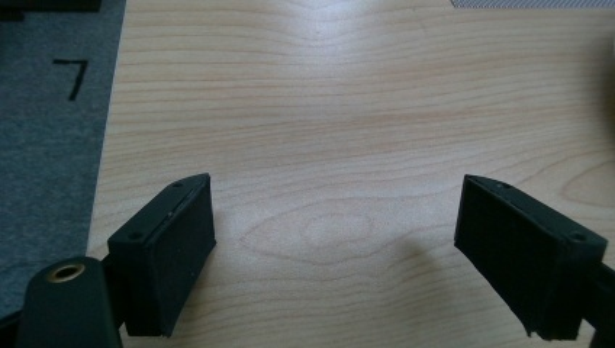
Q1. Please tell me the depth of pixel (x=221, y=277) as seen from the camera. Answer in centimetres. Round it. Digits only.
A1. 10

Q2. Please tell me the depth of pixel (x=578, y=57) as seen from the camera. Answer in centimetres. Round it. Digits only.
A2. 17

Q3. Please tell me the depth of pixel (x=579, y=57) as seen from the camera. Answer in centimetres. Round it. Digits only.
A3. 17

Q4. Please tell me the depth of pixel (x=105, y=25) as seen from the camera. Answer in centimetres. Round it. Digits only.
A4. 102

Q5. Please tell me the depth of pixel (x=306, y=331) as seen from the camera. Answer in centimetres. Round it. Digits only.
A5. 9

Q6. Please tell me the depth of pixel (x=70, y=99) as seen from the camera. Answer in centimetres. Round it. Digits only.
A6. 88

